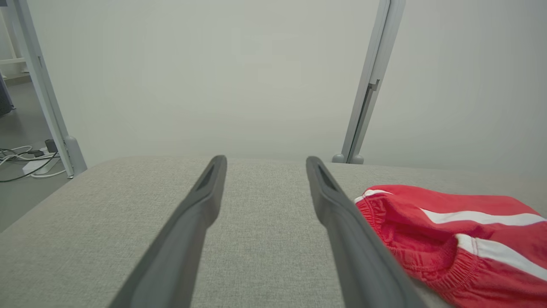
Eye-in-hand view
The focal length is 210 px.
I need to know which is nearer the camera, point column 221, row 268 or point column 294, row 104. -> Of the two, point column 221, row 268 and point column 294, row 104, the one nearest the camera is point column 221, row 268.
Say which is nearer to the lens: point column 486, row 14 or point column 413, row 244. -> Of point column 486, row 14 and point column 413, row 244, the shallower in depth is point column 413, row 244.
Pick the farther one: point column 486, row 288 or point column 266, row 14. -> Comparing how far point column 486, row 288 and point column 266, row 14 are from the camera, the farther is point column 266, row 14.
